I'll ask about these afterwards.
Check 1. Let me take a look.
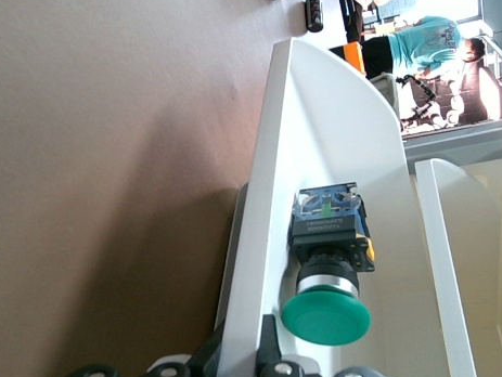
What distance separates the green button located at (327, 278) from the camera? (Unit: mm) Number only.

191

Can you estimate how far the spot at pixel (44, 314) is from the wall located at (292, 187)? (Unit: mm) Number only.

142

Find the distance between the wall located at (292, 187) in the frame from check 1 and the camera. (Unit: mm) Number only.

250

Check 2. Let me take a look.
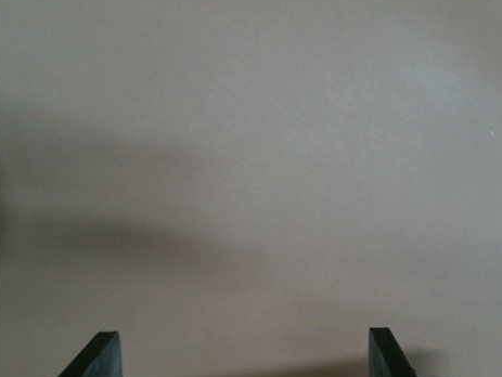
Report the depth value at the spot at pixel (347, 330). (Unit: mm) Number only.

351

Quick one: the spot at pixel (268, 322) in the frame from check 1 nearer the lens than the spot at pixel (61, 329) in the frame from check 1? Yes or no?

Yes

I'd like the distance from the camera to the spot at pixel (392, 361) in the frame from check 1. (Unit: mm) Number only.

275

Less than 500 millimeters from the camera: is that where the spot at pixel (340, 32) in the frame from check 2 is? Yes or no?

Yes

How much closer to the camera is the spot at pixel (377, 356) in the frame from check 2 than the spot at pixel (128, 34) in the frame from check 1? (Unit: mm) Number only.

113

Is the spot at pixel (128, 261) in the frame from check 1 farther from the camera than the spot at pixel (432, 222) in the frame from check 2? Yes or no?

No

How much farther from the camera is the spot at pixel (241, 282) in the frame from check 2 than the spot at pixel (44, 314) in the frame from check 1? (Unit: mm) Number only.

162

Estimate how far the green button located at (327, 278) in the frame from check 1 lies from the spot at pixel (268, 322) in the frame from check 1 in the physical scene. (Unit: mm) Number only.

48

